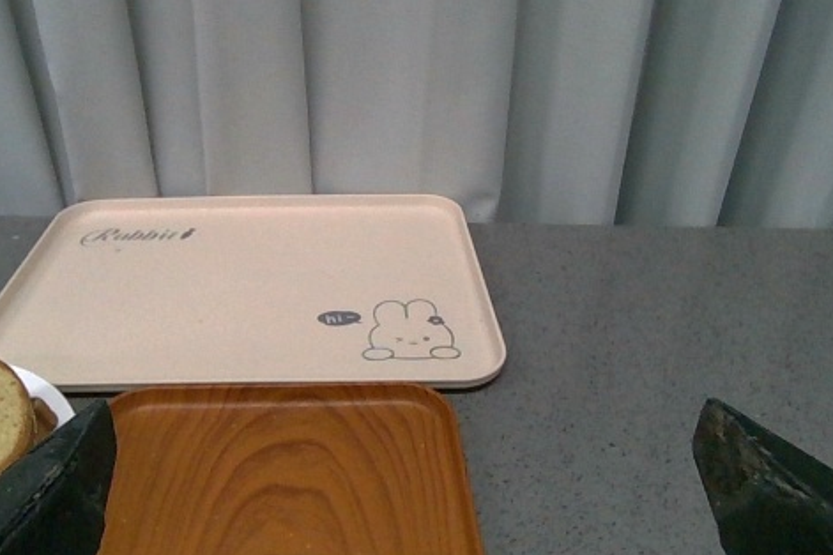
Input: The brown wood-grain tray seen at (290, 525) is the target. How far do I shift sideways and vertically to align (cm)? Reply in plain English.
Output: In the plane at right angles to the fingers, the tool must move to align with the brown wood-grain tray seen at (290, 525) by 3.1 cm left and 23.5 cm down.
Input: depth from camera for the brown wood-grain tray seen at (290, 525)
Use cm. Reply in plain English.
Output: The brown wood-grain tray seen at (290, 525) appears at a camera distance of 36.7 cm.
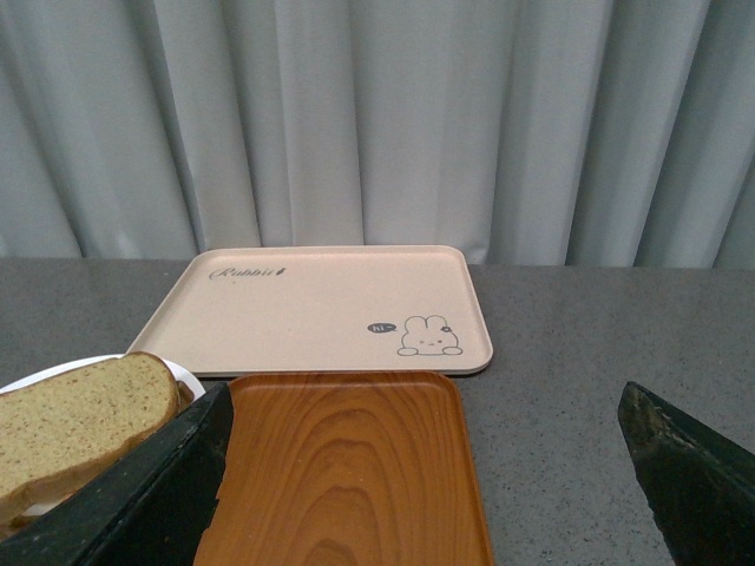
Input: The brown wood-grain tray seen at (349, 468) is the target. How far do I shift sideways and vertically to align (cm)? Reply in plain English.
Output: In the plane at right angles to the fingers, the tool must move to align with the brown wood-grain tray by 3.1 cm left and 23.6 cm down.
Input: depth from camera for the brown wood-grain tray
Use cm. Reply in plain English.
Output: The brown wood-grain tray appears at a camera distance of 36.6 cm.
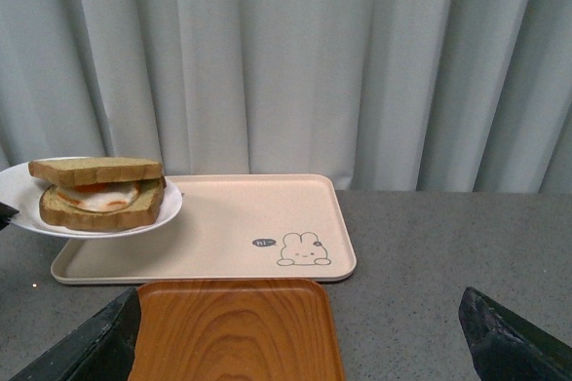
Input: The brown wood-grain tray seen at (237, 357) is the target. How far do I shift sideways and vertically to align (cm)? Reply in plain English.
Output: In the plane at right angles to the fingers, the tool must move to align with the brown wood-grain tray seen at (237, 357) by 3.1 cm left and 23.6 cm down.
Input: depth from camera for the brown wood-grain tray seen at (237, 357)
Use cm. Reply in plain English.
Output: The brown wood-grain tray seen at (237, 357) appears at a camera distance of 36.8 cm.
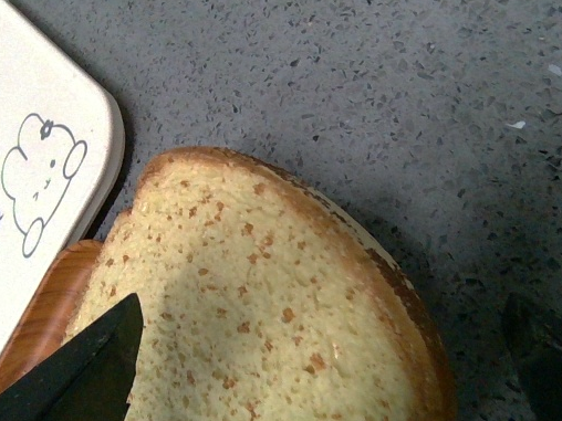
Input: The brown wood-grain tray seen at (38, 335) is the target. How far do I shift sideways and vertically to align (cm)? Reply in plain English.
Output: In the plane at right angles to the fingers, the tool must move to align with the brown wood-grain tray by 11.4 cm left and 7.6 cm down.
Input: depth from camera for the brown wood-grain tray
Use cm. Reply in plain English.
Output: The brown wood-grain tray appears at a camera distance of 19.3 cm.
